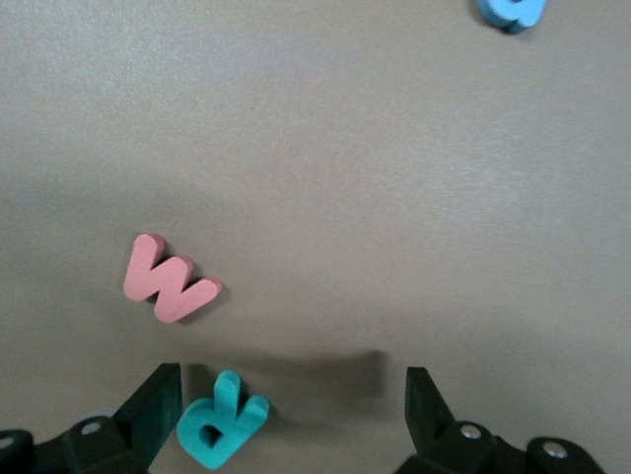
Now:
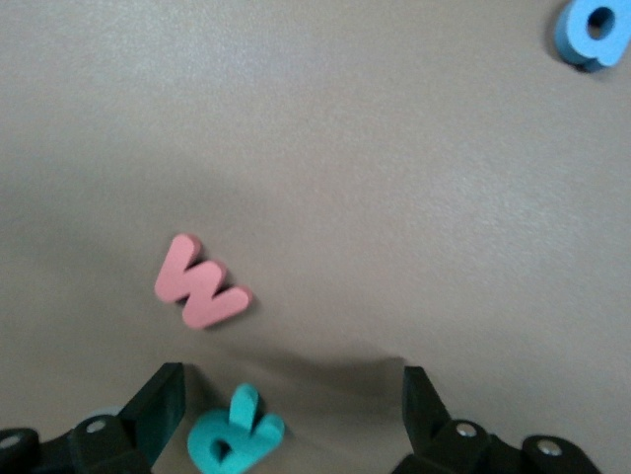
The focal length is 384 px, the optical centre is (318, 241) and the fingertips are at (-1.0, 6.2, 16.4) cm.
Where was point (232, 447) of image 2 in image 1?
[221, 432]
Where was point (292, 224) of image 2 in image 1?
[250, 211]
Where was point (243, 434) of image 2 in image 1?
[229, 418]
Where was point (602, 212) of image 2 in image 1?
[541, 165]
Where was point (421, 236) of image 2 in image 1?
[376, 207]
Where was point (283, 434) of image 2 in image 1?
[268, 412]
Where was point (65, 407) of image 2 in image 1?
[52, 407]
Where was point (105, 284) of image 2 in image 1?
[74, 291]
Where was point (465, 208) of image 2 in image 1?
[414, 176]
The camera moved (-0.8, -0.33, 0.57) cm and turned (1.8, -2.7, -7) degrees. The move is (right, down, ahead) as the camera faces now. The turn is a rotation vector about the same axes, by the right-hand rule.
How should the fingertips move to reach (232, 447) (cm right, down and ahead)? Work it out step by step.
Match in image 1: (221, 432)
Lens distortion: small
Without the rotation = (221, 432) rotated by (-1.8, 2.7, 7) degrees = (215, 433)
Shift in x = 215 - 232 = -17 px
Pixels from centre = 215 - 318 = -103 px
Depth = (focal length · move right - pixels from centre · move ahead) / shift = (384 · (-0.8) - (-103) · 0.57) / (-17) = (-307.2 - (-58.71)) / (-17) = -248.49 / (-17) = 14.6 cm
Right of the camera = (x - centre x) · depth / focal length = (232 - 318) · 14.6 / 384 = -3.3 cm
Down from the camera = (y - centre y) · depth / focal length = (447 - 241) · 14.6 / 384 = 7.8 cm
Offset = (right, down, depth) - fingertips = (-3.3, 7.8, 14.6) - (-1.0, 6.2, 16.4) = (-2.3, 1.6, -1.8) cm
If I closed now, would that point be between the fingertips? maybe
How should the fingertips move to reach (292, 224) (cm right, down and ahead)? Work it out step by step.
Match in image 1: (250, 211)
Lens distortion: small
Without the rotation = (250, 211) rotated by (-1.8, 2.7, 7) degrees = (272, 216)
Shift in x = 272 - 292 = -20 px
Pixels from centre = 272 - 318 = -46 px
Depth = (focal length · move right - pixels from centre · move ahead) / shift = (384 · (-0.8) - (-46) · 0.57) / (-20) = (-307.2 - (-26.22)) / (-20) = -280.98 / (-20) = 14.0 cm
Right of the camera = (x - centre x) · depth / focal length = (292 - 318) · 14.0 / 384 = -0.9 cm
Down from the camera = (y - centre y) · depth / focal length = (224 - 241) · 14.0 / 384 = -0.6 cm
Offset = (right, down, depth) - fingertips = (-0.9, -0.6, 14.0) - (-1.0, 6.2, 16.4) = (0.1, -6.8, -2.4) cm
If I closed now, would that point be between the fingertips? no
